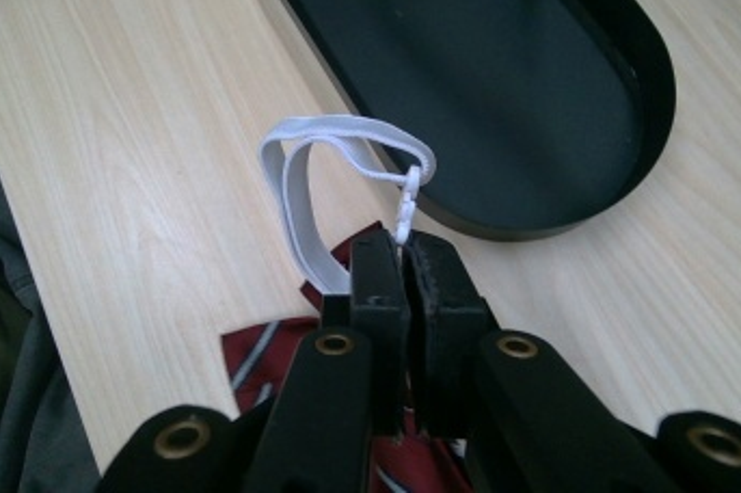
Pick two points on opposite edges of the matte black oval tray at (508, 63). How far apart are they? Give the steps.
Physical size ≈ 16.7 cm
Edge pixels: (355, 107), (672, 107)
Size in pixels = 672 − 355 = 317 px
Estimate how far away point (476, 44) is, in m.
0.280
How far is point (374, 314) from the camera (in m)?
0.075
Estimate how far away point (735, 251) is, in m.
0.245
